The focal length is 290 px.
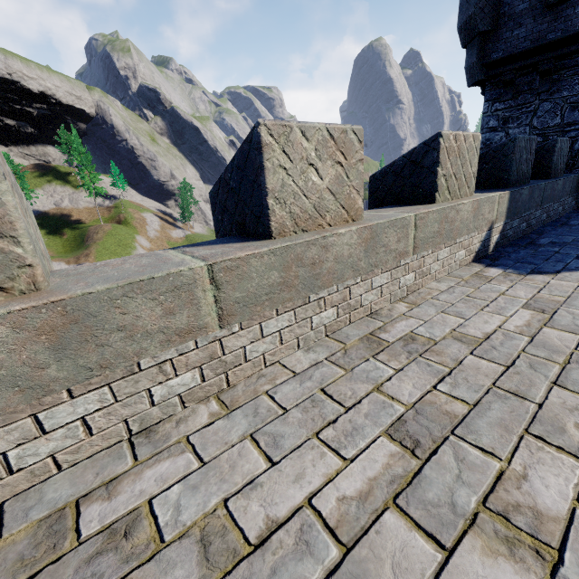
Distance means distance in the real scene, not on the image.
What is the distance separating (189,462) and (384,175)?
4813 millimetres

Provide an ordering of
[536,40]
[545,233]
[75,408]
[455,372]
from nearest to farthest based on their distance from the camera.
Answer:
[75,408]
[455,372]
[545,233]
[536,40]

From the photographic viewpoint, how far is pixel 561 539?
125cm

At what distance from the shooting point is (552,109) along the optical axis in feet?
31.2

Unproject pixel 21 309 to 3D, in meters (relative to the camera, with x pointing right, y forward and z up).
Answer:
(-1.37, 1.48, -0.10)

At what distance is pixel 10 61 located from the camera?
53.8m

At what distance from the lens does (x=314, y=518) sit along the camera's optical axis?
1.39 metres

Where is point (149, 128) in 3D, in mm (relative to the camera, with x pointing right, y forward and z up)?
(-38233, 79188, 44172)

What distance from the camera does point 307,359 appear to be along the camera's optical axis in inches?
104

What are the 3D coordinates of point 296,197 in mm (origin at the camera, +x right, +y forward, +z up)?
(64, 2729, 865)

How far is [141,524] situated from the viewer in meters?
1.46

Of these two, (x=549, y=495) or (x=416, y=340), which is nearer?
(x=549, y=495)

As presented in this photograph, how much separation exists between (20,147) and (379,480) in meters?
89.8

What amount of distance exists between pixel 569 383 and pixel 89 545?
3102mm

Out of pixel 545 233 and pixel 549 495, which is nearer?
pixel 549 495

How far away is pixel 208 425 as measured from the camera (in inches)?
78.5

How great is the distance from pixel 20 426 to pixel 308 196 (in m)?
2.64

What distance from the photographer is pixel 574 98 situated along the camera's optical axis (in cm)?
905

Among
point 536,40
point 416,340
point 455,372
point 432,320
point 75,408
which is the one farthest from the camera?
point 536,40

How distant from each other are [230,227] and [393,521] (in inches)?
111

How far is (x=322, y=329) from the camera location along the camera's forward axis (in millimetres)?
2963

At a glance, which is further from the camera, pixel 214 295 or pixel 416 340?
pixel 416 340

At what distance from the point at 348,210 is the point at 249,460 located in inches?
101
